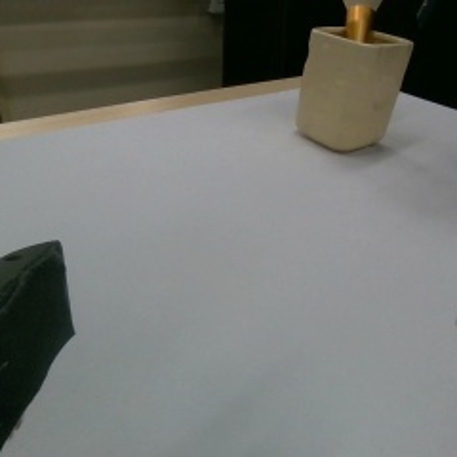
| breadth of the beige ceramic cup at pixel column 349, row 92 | 9.6 centimeters |
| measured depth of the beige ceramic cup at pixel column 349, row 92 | 39.4 centimeters |
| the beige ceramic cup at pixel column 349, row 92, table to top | 10.7 centimeters |
